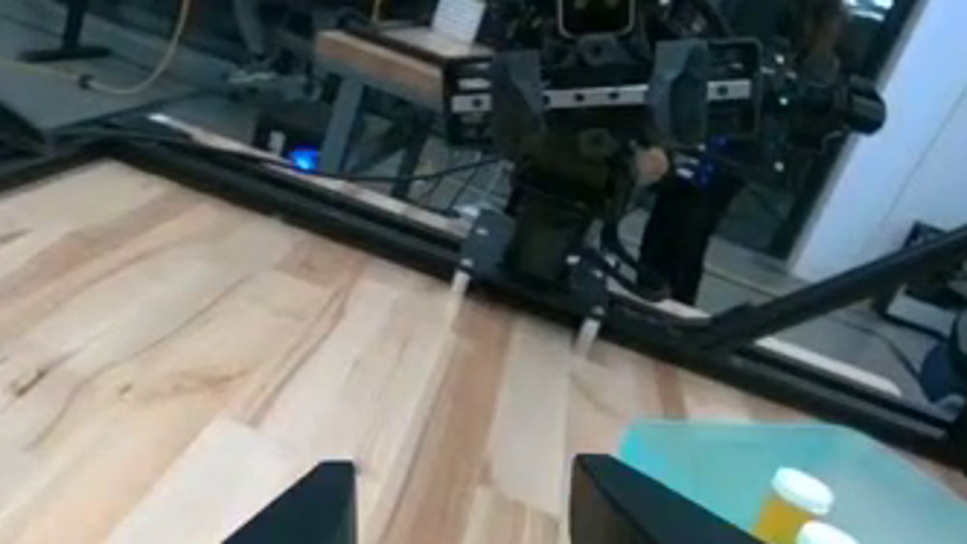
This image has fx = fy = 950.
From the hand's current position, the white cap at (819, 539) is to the right.
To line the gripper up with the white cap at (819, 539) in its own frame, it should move 18.4 centimetres to the right and 16.8 centimetres down.
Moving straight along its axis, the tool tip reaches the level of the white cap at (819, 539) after 25.8 centimetres.
